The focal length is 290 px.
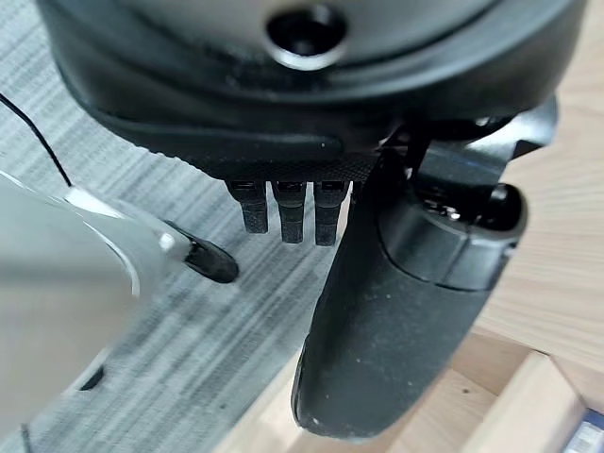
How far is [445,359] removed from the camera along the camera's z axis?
7.1 cm

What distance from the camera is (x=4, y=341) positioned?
83 mm

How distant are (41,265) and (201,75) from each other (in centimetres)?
9.3

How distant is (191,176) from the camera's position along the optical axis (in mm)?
557

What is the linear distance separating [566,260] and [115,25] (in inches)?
10.50

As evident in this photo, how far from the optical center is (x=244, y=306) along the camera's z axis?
607 millimetres

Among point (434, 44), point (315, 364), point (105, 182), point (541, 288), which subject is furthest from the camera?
point (105, 182)

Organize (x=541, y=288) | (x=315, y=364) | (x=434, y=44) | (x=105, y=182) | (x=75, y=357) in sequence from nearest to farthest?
1. (x=434, y=44)
2. (x=315, y=364)
3. (x=75, y=357)
4. (x=541, y=288)
5. (x=105, y=182)

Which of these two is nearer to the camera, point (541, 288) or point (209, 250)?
point (541, 288)

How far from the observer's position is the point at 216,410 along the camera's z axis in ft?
2.003

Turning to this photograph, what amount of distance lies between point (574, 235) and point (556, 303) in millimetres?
69

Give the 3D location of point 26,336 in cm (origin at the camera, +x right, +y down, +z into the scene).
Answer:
(-9.1, 3.1, 8.9)

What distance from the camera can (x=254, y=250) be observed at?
0.601 meters

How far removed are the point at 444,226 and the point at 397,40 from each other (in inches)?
1.25

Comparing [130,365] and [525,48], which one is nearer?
[525,48]

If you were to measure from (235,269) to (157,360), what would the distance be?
23.6 centimetres

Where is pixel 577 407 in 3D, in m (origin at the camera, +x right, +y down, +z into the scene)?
(0.245, 0.158, 0.261)

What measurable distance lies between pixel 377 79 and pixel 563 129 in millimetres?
182

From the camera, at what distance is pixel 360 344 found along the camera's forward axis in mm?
71

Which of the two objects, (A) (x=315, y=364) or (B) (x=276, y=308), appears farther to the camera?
(B) (x=276, y=308)

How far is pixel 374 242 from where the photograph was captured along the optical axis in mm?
62

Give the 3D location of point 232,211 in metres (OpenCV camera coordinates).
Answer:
(-0.168, -0.053, 0.583)

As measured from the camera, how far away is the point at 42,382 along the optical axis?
0.335 feet
